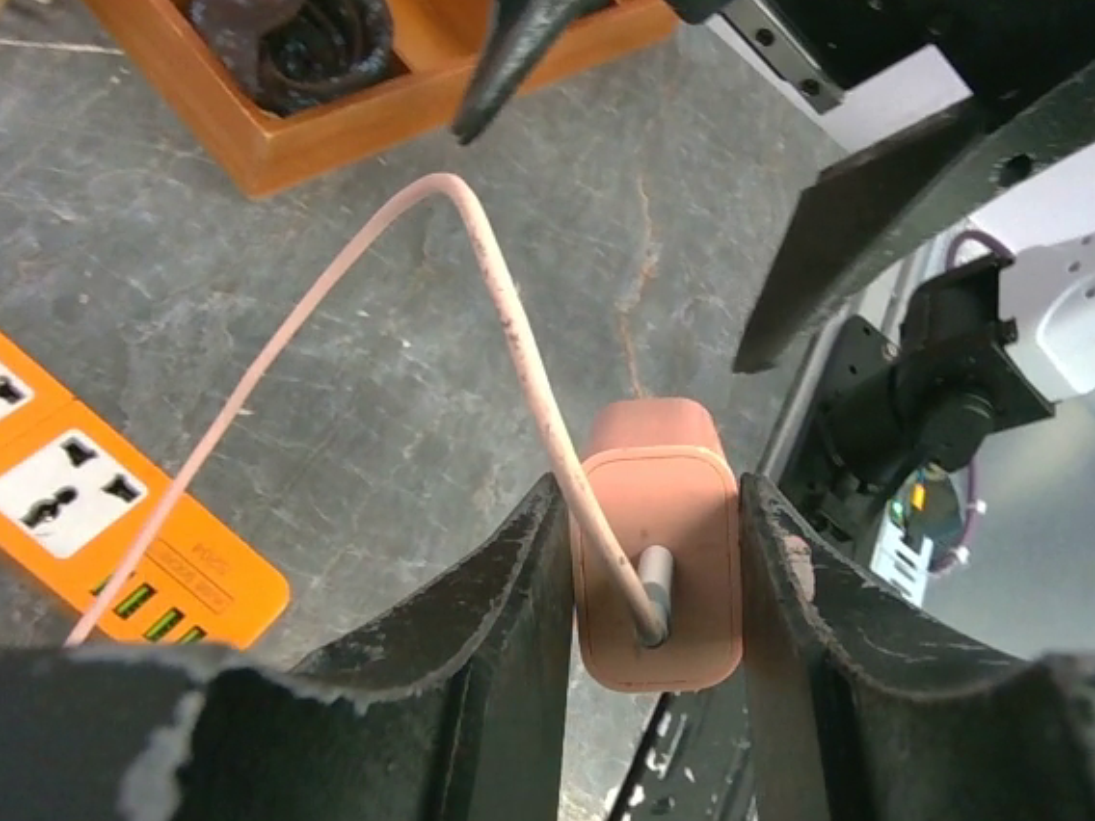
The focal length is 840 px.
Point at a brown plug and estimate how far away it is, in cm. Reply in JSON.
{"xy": [658, 469], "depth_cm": 13.2}
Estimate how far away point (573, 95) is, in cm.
53.2
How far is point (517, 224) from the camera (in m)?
0.464
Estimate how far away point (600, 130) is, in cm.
53.2
